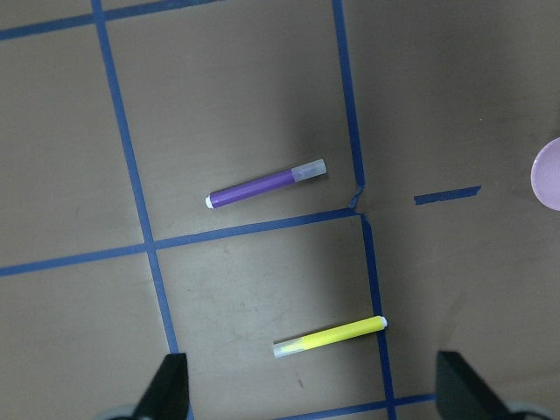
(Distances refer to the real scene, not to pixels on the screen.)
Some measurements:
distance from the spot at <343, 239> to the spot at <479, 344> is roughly 21 centimetres
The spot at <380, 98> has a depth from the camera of 43 centimetres.
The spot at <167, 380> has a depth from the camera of 12 centimetres.
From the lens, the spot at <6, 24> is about 41 centimetres away.
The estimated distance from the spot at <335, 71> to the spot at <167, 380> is 37 centimetres.
